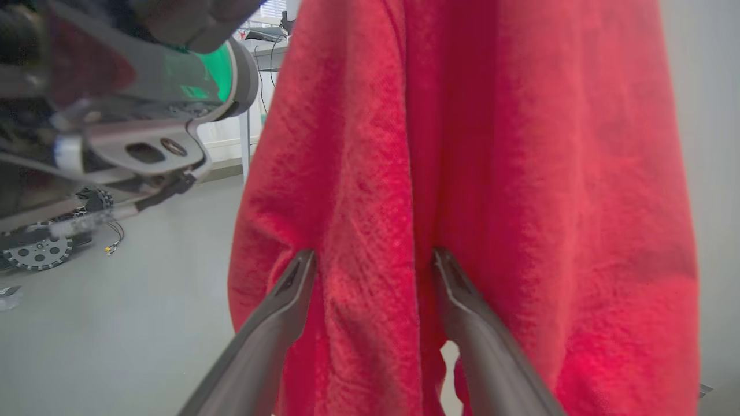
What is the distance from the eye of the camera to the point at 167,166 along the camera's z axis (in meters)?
0.12

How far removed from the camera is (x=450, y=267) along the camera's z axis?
87 mm

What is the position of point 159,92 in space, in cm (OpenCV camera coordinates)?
(-7.9, -4.3, 10.6)

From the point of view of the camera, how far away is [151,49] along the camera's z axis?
101 millimetres

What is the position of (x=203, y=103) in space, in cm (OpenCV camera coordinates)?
(-7.4, -4.6, 12.6)

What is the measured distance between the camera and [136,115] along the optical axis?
10.5cm

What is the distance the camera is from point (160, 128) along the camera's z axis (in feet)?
0.38

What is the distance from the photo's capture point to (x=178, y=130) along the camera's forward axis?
4.80 inches

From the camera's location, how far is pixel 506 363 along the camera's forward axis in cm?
6.0

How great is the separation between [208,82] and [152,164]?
0.04m

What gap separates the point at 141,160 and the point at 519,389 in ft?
0.46

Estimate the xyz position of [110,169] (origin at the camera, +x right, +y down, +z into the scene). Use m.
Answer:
(-0.092, -0.013, 0.099)

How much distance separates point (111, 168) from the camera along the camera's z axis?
0.324 feet

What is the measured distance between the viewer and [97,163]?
0.10m
